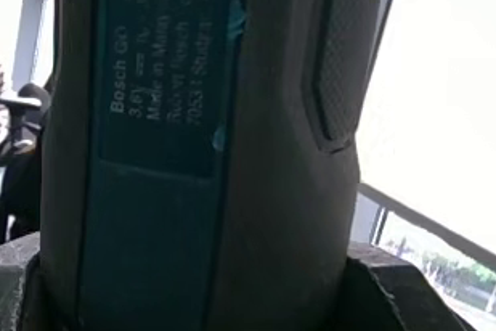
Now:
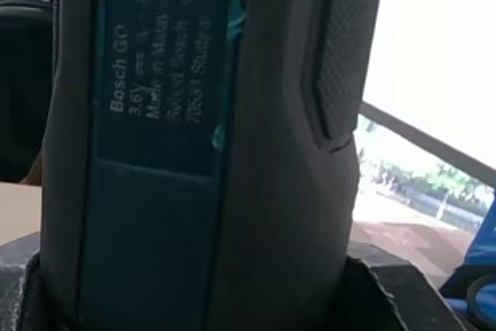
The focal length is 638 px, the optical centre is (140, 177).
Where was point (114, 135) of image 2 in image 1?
on the gripper
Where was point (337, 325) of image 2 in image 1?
on the gripper
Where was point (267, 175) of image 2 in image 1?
on the gripper
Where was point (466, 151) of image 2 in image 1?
out of view
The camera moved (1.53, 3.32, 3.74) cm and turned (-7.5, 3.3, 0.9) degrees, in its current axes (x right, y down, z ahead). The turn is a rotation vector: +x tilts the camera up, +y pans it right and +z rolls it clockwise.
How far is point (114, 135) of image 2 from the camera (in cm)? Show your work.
Same point in image 1: it moves with the camera, so can't triangulate
Depth by eye ~ 6.5 cm
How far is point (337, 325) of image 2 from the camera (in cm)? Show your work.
Same point in image 1: it moves with the camera, so can't triangulate
Depth by eye ~ 7.9 cm
